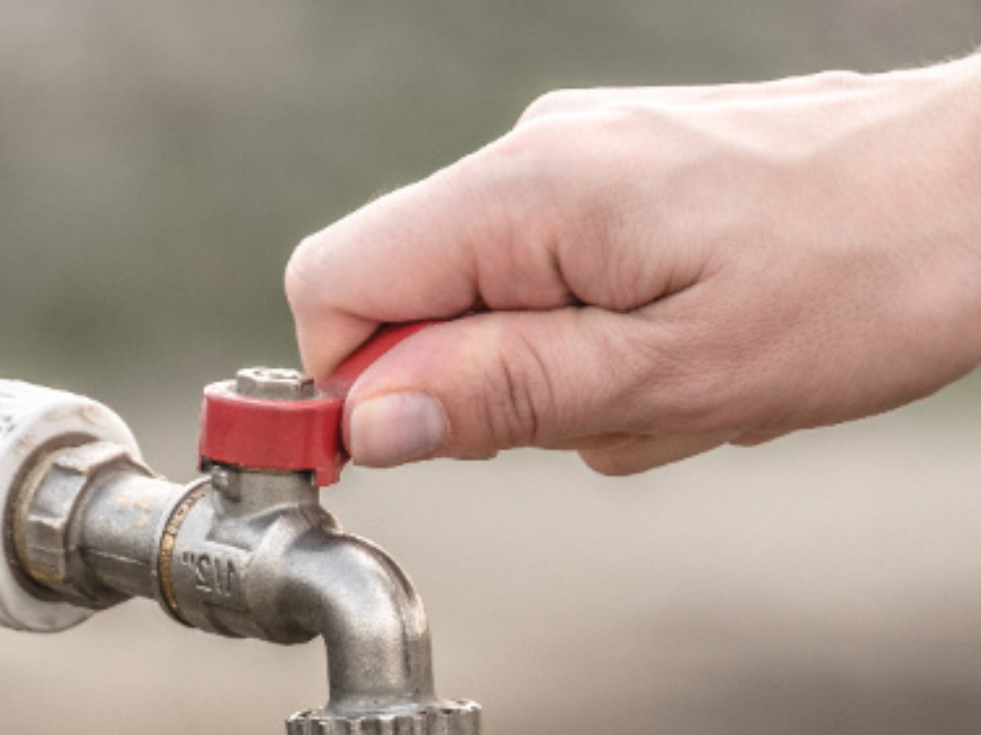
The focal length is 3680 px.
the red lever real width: 20 mm
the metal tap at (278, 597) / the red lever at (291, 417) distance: 29 mm
